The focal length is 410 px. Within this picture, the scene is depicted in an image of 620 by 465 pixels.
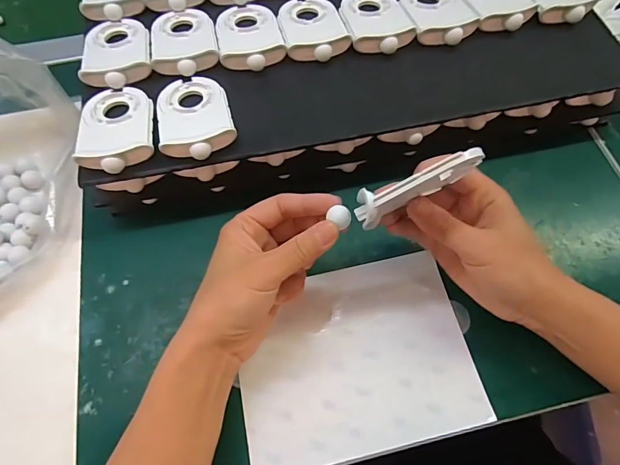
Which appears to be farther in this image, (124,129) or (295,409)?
(124,129)

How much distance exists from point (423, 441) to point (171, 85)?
13.65 inches

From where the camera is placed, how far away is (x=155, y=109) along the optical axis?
13.50 inches

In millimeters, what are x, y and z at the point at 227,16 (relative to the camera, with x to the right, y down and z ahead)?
(-79, -208, 393)

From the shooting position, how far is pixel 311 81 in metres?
0.363

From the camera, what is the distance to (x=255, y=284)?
252 millimetres

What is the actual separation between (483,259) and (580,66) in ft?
0.767

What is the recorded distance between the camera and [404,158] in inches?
15.00

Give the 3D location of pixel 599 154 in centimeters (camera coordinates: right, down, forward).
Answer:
(28.5, -7.7, 39.4)

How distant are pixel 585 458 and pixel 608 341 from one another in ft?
2.477

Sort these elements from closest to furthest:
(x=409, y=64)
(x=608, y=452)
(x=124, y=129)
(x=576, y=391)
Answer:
(x=576, y=391)
(x=124, y=129)
(x=409, y=64)
(x=608, y=452)

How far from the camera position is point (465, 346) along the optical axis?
311 mm

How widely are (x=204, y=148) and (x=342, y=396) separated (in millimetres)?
213

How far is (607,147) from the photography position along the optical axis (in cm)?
39.7

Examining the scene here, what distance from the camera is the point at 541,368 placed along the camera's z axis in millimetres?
302

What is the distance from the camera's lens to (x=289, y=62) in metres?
0.371

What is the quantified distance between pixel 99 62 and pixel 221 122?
0.450ft

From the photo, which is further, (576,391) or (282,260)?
(576,391)

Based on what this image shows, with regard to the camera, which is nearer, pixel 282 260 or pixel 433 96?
pixel 282 260

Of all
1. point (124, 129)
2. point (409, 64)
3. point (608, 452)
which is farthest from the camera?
point (608, 452)

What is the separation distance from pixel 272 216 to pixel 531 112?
257mm

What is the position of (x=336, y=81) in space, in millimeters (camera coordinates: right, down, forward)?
(23, -134, 362)

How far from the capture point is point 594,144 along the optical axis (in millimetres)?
398
